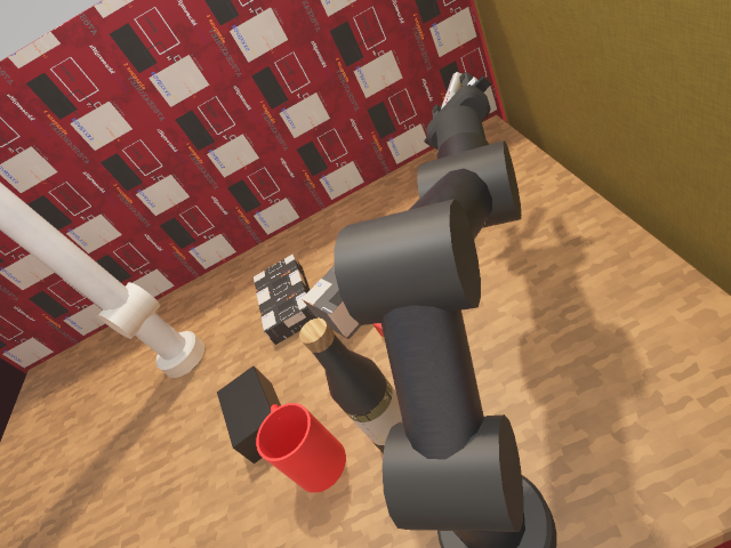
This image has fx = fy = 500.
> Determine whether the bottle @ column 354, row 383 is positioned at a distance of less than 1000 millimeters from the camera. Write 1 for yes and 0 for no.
1
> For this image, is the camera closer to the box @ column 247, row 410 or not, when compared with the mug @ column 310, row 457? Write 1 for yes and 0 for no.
0
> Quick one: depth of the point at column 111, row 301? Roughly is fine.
Around 798 millimeters
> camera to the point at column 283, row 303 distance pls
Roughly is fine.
Around 859 millimeters
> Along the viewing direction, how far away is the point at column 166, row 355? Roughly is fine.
Around 884 millimeters
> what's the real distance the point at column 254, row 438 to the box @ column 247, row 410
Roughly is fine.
Around 44 millimeters
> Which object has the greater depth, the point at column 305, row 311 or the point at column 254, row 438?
The point at column 305, row 311
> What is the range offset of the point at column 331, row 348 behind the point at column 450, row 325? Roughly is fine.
Around 113 millimeters
